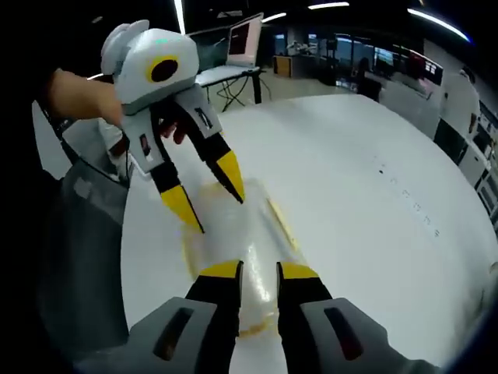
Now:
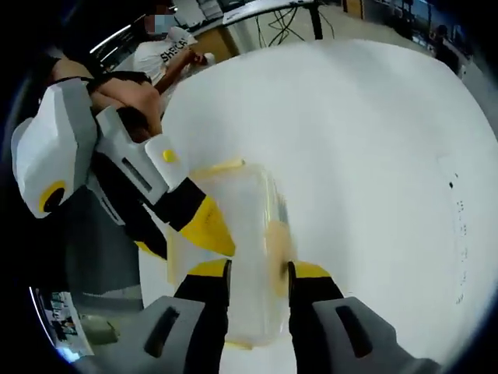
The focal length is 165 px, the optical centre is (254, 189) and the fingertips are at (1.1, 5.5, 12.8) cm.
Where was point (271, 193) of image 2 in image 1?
[264, 201]
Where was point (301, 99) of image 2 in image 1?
[257, 147]
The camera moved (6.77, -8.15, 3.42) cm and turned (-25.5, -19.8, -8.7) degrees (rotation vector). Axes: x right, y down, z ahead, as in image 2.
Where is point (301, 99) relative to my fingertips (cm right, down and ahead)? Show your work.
Match in image 1: (257, 147)
Lens distortion: too large to triangulate
Depth ≈ 25.1 cm
Right of the camera ≈ 8.2 cm
Down from the camera ≈ -15.9 cm
Offset = (right, down, depth) - fingertips = (8.2, -15.9, 25.1) - (1.1, 5.5, 12.8) = (7.1, -21.4, 12.3) cm
Is that point where the fingertips would close? no
